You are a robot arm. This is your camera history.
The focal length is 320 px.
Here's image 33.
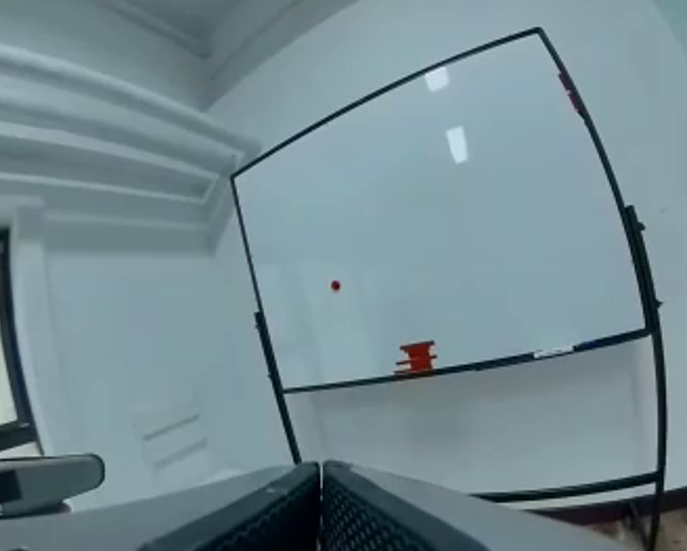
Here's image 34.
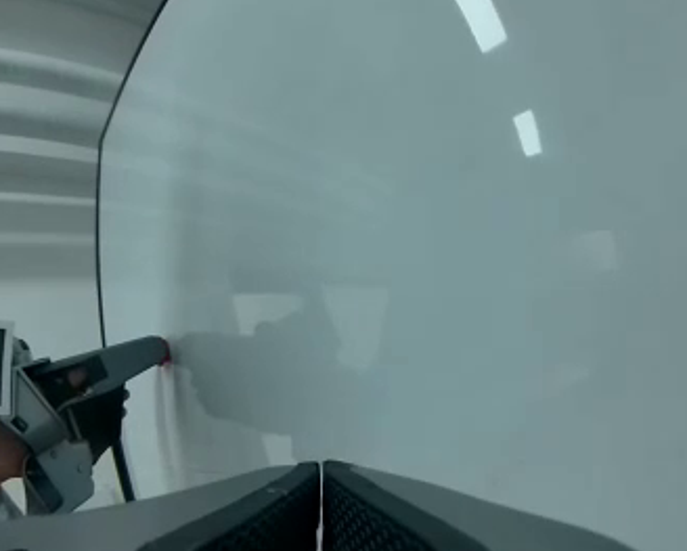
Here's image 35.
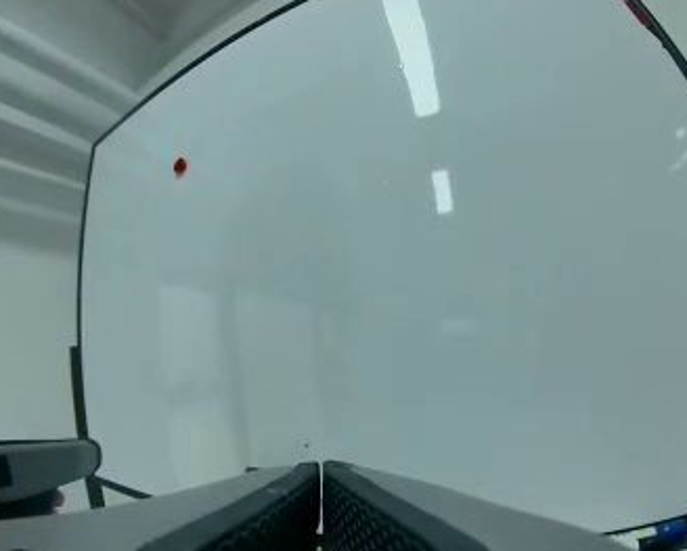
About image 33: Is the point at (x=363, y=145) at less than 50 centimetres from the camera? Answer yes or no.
No
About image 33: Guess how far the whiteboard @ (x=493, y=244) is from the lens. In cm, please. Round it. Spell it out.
Eighty-four centimetres
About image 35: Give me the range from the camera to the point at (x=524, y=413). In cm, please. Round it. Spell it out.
Twenty-eight centimetres
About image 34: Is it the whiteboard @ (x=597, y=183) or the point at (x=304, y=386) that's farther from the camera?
The point at (x=304, y=386)
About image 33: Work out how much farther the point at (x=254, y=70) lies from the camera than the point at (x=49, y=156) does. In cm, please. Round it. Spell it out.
Sixty-five centimetres
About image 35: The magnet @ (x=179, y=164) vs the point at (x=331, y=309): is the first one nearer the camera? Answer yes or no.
No
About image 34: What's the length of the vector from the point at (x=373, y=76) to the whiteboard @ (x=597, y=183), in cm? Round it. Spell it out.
Ten centimetres
